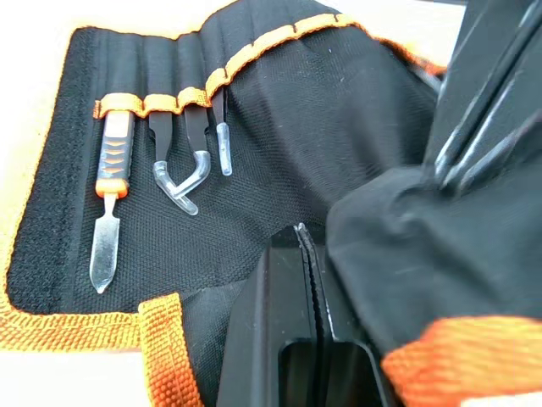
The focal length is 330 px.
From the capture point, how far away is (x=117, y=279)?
91mm

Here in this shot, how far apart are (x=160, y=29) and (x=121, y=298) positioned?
12.8cm

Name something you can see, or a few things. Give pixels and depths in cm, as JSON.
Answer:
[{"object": "orange-handled pick", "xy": [113, 161], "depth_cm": 10.5}]

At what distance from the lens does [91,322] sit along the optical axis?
0.266 feet

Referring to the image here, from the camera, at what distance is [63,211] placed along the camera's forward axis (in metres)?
0.095

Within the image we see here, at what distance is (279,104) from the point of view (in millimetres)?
111

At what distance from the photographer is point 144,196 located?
0.106 meters

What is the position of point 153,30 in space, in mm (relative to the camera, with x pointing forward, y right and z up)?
(155, -55, 80)

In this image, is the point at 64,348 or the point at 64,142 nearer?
the point at 64,348

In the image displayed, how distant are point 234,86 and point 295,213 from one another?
0.053 metres

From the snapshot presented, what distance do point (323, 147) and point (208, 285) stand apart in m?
0.054

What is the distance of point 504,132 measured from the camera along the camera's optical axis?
0.208 ft

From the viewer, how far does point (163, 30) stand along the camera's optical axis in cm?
15.6

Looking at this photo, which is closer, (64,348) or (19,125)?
(64,348)

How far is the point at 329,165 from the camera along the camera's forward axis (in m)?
0.102

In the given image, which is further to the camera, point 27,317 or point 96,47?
point 96,47

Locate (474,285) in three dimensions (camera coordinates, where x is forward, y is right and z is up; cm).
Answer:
(6.1, 3.8, -1.5)

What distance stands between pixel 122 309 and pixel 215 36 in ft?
0.363
